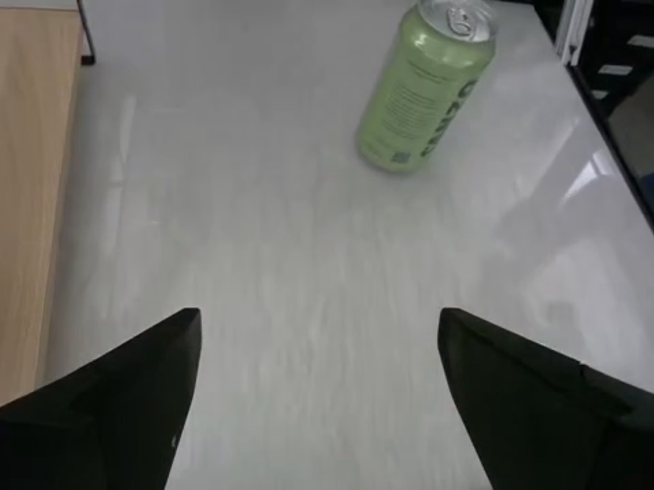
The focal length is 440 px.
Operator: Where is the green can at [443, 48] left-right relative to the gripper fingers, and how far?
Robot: 9.2 cm right
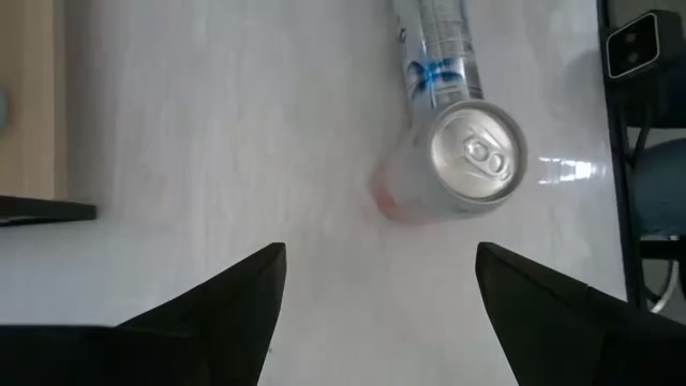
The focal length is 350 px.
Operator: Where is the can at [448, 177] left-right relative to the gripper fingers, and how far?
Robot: 4.1 cm right
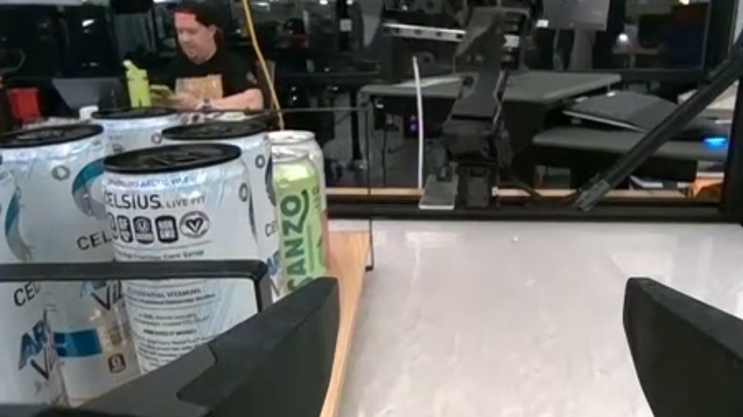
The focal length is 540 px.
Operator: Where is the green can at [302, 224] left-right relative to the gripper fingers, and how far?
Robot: 10.4 cm left
